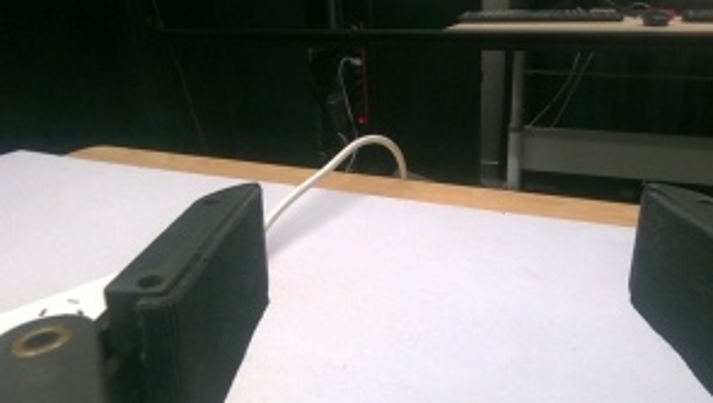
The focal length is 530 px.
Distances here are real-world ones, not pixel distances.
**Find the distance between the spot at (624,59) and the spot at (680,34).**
about 99 cm

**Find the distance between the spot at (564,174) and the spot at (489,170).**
about 29 cm

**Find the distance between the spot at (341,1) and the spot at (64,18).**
about 105 cm

